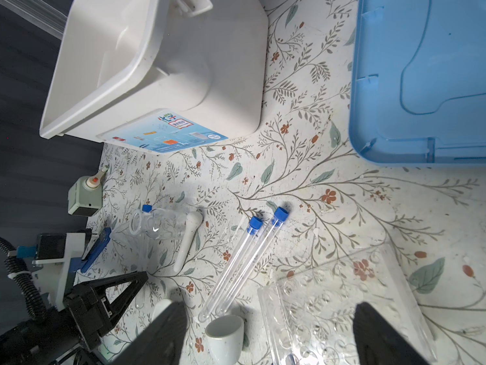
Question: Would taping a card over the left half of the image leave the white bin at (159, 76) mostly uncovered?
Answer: no

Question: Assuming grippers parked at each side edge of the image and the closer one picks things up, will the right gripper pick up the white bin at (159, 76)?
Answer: no

